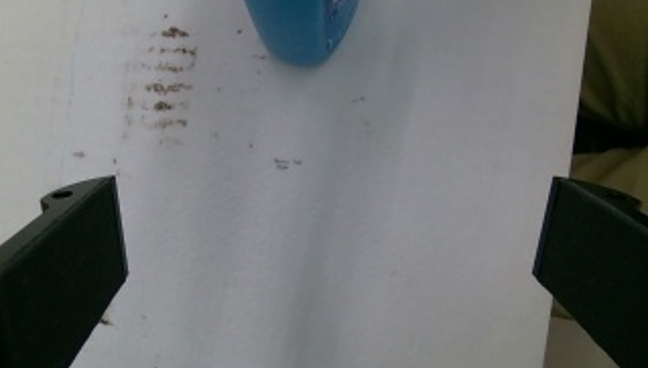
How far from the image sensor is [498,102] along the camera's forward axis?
26.0 centimetres

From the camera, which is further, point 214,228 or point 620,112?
point 620,112

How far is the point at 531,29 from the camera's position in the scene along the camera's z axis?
26.0cm

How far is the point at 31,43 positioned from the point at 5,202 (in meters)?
0.10

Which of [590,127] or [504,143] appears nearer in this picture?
[504,143]

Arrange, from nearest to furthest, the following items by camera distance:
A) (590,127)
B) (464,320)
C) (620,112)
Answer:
(464,320) < (620,112) < (590,127)

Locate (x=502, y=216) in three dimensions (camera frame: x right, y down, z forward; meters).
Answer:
(0.101, 0.018, 0.259)

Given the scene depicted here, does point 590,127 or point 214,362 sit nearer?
point 214,362

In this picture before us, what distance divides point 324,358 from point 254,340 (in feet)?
0.14

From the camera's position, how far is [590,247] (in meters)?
0.09

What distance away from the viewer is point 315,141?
0.851 feet

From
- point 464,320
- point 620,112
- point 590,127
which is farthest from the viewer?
point 590,127

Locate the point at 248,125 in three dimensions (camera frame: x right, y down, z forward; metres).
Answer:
(-0.045, -0.035, 0.260)

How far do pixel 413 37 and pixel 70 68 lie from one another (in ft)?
0.69

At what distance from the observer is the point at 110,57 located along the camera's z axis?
261mm

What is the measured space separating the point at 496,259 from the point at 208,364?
0.587 feet

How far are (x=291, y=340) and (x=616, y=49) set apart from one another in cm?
37.1

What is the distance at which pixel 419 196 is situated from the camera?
0.849 ft

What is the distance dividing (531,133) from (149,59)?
22.8 centimetres

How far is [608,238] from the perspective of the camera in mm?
83

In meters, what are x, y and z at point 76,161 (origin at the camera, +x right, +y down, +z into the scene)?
(-0.153, -0.014, 0.260)

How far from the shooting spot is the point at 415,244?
25.8 centimetres

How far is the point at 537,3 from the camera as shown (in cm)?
26.0
